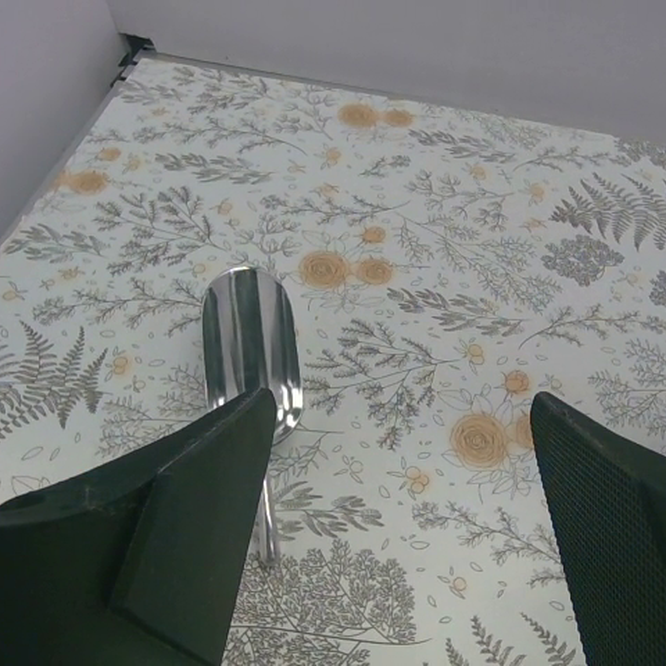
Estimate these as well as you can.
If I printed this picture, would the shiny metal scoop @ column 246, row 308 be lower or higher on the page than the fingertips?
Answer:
Higher.
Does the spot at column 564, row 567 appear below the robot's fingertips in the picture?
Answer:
Yes.
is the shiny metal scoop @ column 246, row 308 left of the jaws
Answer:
Yes.
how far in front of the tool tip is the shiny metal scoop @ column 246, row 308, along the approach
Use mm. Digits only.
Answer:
144
